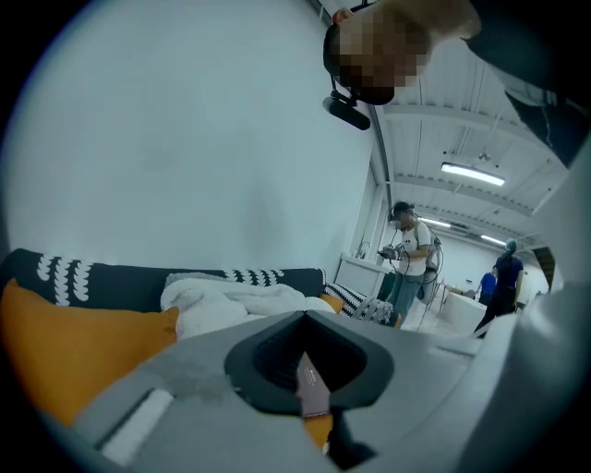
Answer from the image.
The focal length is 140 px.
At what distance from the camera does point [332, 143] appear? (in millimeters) About 830 mm.
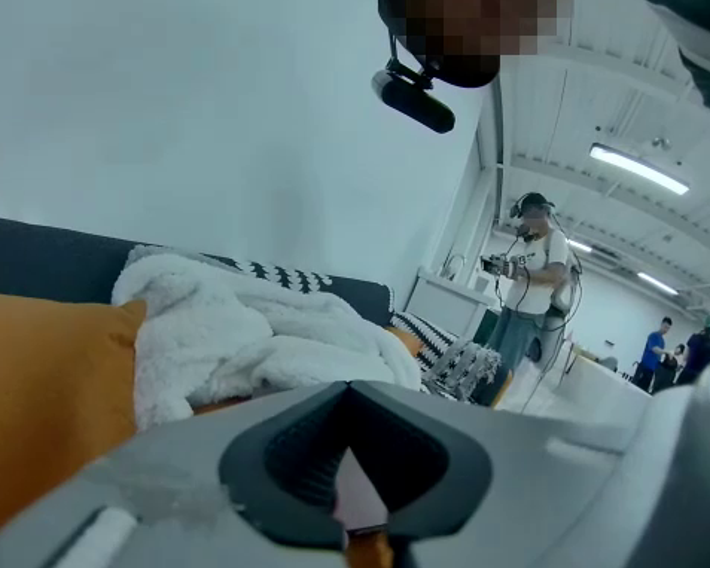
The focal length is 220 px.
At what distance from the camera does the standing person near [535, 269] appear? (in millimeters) About 1093 mm.
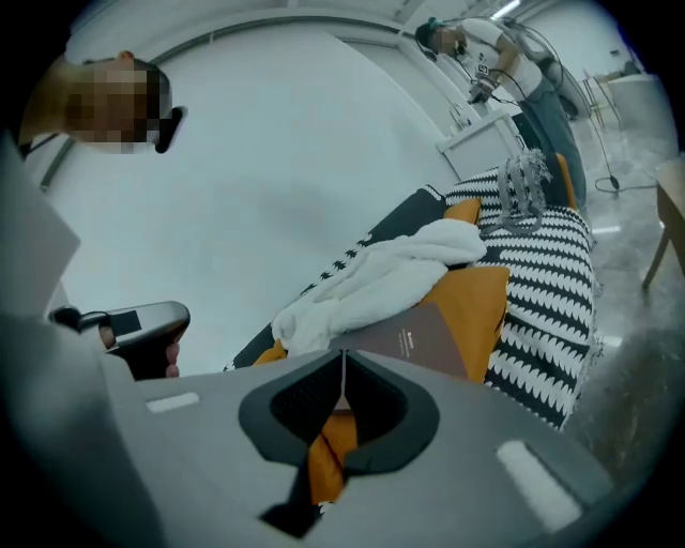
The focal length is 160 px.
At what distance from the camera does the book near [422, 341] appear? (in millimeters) About 218 mm.
